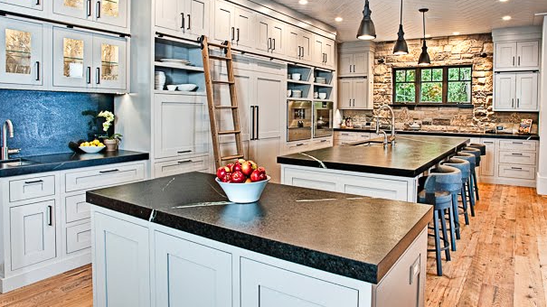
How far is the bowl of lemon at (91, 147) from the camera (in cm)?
367.8
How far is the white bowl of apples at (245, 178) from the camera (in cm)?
184.0
